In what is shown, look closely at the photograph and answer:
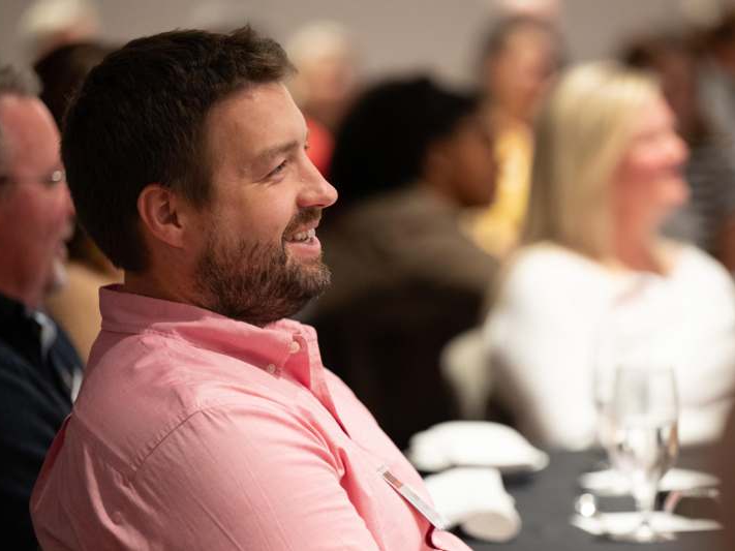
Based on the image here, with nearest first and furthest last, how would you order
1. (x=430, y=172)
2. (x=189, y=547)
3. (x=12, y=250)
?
(x=189, y=547) → (x=12, y=250) → (x=430, y=172)

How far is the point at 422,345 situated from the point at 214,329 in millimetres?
4020

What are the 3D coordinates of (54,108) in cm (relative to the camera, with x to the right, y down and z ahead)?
(-53, -28, 384)

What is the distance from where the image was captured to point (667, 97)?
10598 mm

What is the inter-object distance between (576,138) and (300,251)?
3.35m

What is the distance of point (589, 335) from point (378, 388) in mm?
1250

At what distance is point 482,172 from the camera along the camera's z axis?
820 cm

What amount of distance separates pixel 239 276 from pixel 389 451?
35 cm

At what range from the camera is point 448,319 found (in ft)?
21.9

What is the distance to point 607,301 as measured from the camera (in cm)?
550

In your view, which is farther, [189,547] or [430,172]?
[430,172]

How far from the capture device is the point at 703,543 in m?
2.97

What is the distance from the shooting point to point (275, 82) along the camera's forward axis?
8.42ft

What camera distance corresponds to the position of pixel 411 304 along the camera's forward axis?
667cm

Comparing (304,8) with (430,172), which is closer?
(430,172)

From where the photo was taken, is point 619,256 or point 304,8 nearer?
point 619,256

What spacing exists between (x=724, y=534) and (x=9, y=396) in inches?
80.0

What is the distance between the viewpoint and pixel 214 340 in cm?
249

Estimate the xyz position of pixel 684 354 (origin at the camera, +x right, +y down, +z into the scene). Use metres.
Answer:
(0.73, 0.18, 5.19)

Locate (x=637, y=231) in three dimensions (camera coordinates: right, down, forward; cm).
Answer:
(69, -11, 584)

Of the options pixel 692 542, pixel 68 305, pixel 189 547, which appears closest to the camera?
pixel 189 547

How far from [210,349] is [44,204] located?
1436 millimetres

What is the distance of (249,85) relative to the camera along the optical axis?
253cm
